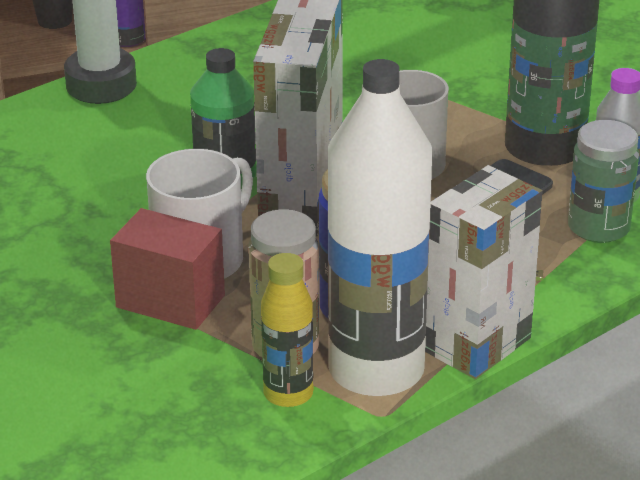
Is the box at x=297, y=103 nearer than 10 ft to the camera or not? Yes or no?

Yes

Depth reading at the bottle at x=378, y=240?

Close to 5.0 ft.

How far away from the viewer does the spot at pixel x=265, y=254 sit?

Approximately 5.2 ft.

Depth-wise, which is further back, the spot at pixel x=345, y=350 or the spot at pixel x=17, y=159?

The spot at pixel x=17, y=159 is further away.

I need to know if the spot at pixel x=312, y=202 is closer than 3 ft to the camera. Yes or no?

No

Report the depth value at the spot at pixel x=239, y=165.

I'd estimate 5.8 ft.

